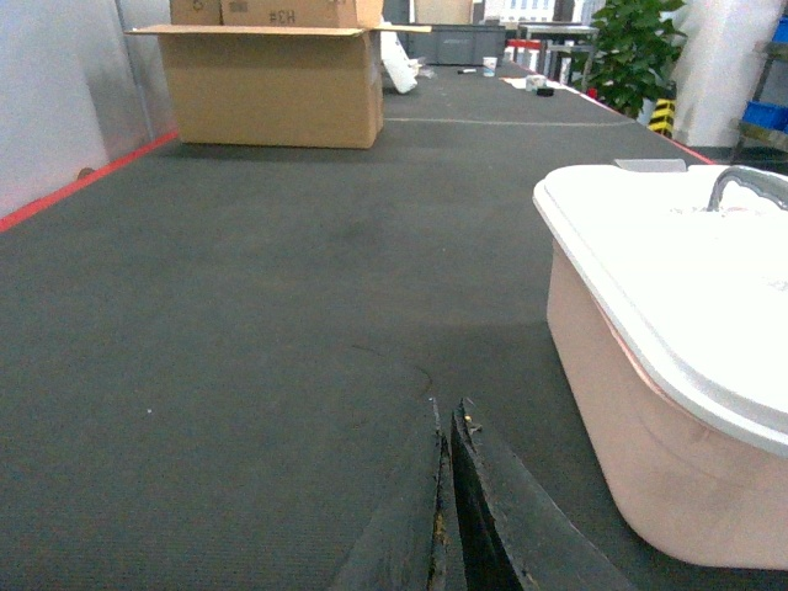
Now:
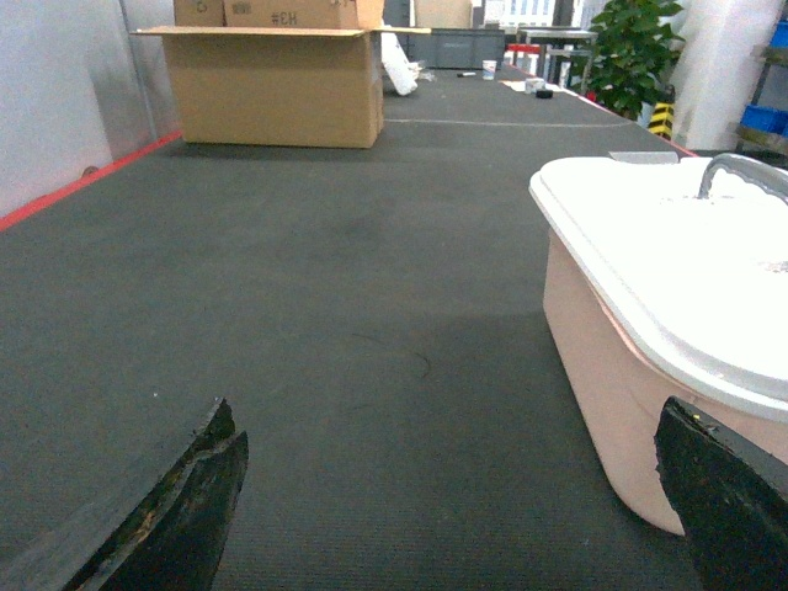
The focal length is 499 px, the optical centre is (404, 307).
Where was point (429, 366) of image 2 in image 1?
[429, 379]
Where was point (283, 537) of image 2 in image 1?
[280, 564]
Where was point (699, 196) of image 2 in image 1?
[709, 208]
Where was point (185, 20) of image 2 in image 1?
[181, 19]
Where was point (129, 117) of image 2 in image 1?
[126, 117]
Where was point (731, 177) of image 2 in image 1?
[744, 190]
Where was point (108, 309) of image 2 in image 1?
[102, 319]
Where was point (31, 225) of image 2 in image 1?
[25, 230]
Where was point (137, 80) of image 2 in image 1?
[133, 80]
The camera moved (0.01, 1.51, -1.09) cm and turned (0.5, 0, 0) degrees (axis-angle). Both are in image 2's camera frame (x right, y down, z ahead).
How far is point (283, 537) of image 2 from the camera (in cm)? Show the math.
In image 1: (280, 564)
Lens distortion: small
Without the rotation = (280, 564) rotated by (-0.5, 0, 0) degrees = (279, 570)
Shift in y = 570 - 537 = 33 px
Pixels from centre = 570 - 307 = 263 px
Depth = (focal length * move down - pixels from centre * move ahead) / shift = (499 * 1.51 - 263 * (-1.09)) / 33 = (753.49 - (-286.67)) / 33 = 1040.16 / 33 = 31.5 cm
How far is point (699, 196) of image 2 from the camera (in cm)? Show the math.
In image 1: (709, 208)
Lens distortion: small
Without the rotation = (709, 208) rotated by (-0.5, 0, 0) degrees = (708, 213)
Shift in y = 213 - 196 = 17 px
Pixels from centre = 213 - 307 = -94 px
Depth = (focal length * move down - pixels from centre * move ahead) / shift = (499 * 1.51 - (-94) * (-1.09)) / 17 = (753.49 - 102.46) / 17 = 651.03 / 17 = 38.3 cm
